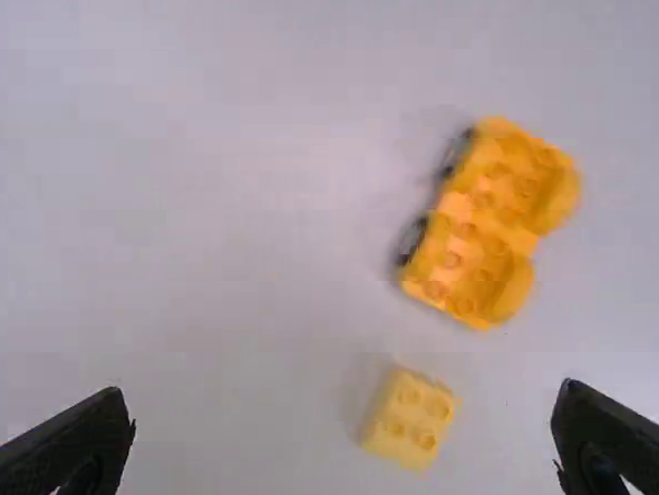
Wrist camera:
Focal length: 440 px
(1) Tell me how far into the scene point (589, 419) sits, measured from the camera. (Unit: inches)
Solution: Roughly 3 in
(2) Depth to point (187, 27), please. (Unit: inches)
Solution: Roughly 9 in
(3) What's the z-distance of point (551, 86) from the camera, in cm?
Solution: Roughly 23 cm
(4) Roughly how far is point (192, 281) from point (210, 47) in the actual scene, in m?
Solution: Roughly 0.12 m
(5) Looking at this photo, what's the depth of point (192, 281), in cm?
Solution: Roughly 22 cm
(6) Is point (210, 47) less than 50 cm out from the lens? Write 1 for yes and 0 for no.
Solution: 1
